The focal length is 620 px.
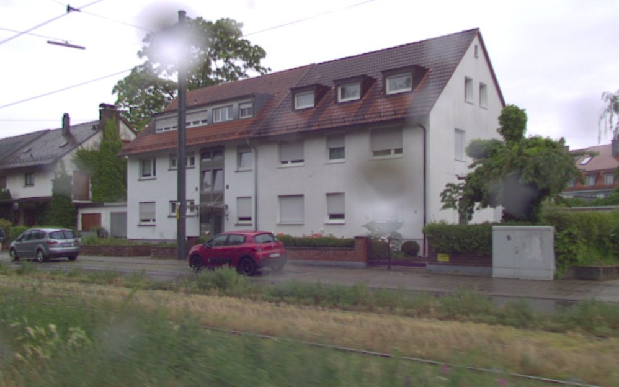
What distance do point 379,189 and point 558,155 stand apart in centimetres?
1063

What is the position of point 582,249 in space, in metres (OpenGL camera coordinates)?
(7.94, -1.59, -18.37)

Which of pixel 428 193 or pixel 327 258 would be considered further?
pixel 428 193

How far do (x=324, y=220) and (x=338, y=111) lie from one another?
5.21 m

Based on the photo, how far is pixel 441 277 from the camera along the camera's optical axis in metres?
20.2

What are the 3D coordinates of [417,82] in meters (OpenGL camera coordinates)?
(4.94, 4.94, -28.80)

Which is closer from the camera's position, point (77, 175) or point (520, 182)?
point (520, 182)

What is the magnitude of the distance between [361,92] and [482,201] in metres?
10.5

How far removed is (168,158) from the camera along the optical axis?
37774 mm

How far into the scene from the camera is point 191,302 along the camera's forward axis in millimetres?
12786

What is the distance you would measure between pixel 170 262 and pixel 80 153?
22.0 meters

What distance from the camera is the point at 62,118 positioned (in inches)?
2052

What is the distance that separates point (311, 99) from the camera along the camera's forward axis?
3283cm

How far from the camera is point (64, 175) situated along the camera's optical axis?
45988 mm

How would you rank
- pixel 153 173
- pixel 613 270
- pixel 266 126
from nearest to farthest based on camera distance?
1. pixel 613 270
2. pixel 266 126
3. pixel 153 173

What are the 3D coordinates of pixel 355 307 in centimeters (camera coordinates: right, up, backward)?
(91, -220, -1219)

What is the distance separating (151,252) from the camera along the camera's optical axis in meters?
32.7

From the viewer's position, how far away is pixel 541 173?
18.9 metres

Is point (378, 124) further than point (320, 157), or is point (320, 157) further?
point (320, 157)

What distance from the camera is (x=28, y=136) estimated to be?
193ft

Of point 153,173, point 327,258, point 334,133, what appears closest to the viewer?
point 327,258

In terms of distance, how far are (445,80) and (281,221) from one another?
10519mm

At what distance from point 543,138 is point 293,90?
657 inches
